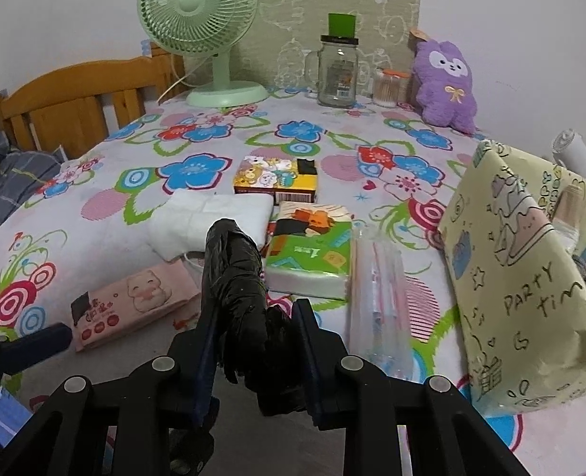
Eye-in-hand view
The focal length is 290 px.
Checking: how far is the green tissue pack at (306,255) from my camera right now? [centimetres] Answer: 18.3 centimetres.
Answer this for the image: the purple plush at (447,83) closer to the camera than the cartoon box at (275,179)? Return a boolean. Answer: False
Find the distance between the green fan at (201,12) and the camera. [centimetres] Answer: 34.9 centimetres.
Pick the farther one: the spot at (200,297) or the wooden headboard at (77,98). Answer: The wooden headboard at (77,98).
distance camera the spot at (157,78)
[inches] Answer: 23.5 inches.
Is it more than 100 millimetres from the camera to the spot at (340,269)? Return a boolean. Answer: True
